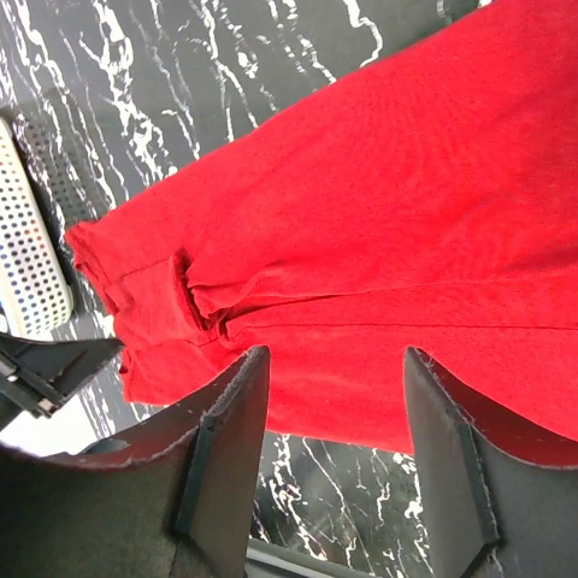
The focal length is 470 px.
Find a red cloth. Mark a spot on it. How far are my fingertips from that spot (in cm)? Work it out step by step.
Where the fingertips would meet: pixel (335, 355), depth ≈ 14.9 cm
Red cloth: pixel (495, 199), depth ≈ 23.3 cm
Ahead = object depth − fingertip depth = 23.3 − 14.9 = 8.4 cm
Right of the fingertips ≈ 7.8 cm
Down from the fingertips ≈ -6.6 cm
Straight-line distance = √(ahead² + right² + down²) = √(8.4² + 7.8² + (-6.6)²) = 13.2 cm
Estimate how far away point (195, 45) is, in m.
0.342
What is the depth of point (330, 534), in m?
0.432
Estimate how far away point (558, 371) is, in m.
0.242
